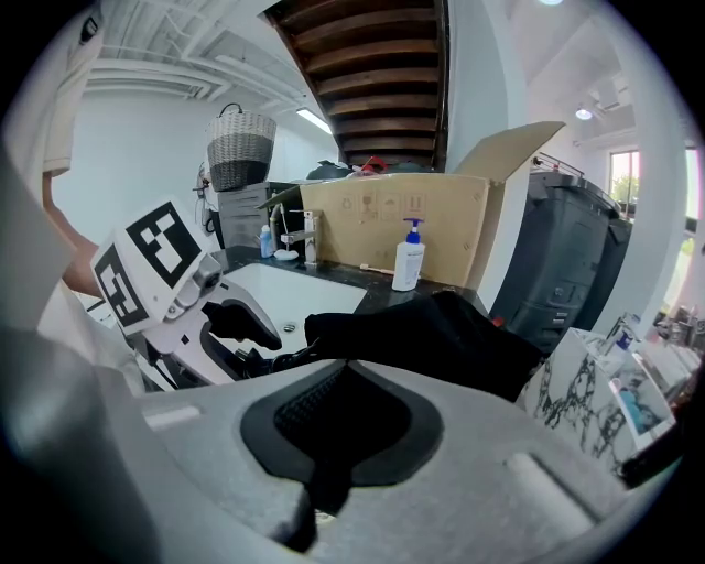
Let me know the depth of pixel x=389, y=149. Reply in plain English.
In camera coordinates, pixel x=389, y=149 has a depth of 171.0 cm.
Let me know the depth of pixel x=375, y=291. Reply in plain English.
In camera coordinates, pixel x=375, y=291 has a depth of 39.0 cm.
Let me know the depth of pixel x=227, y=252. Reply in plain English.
In camera coordinates, pixel x=227, y=252 has a depth of 63.4 cm.
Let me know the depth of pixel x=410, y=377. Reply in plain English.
In camera coordinates, pixel x=410, y=377 has a depth of 8.1 cm.
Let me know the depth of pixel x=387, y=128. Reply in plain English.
In camera coordinates, pixel x=387, y=128 has a depth of 144.0 cm.
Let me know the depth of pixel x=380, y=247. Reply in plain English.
In camera coordinates, pixel x=380, y=247 has a depth of 45.4 cm.
